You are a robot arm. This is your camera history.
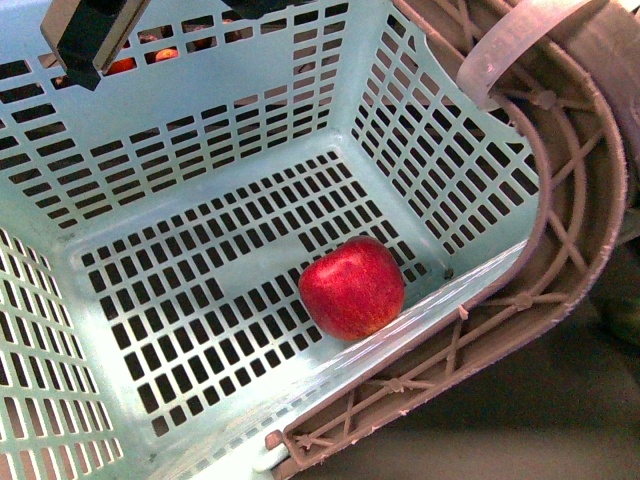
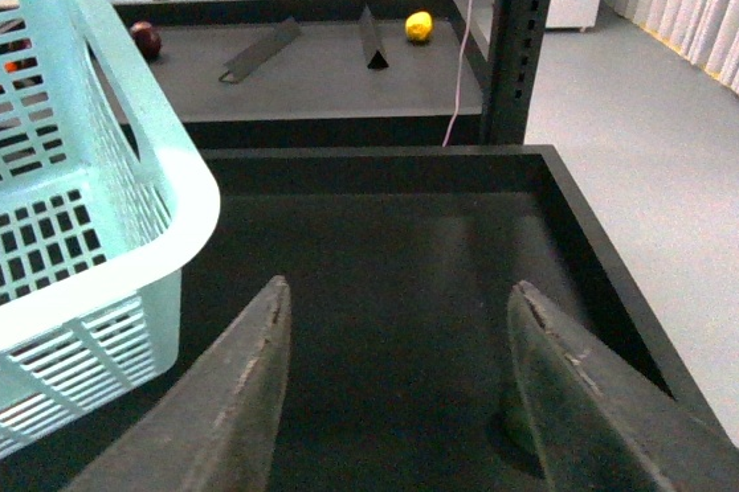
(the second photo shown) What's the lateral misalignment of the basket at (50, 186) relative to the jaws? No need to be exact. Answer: left by 10 inches
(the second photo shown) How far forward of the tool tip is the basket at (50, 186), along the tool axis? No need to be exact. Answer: about 11 inches
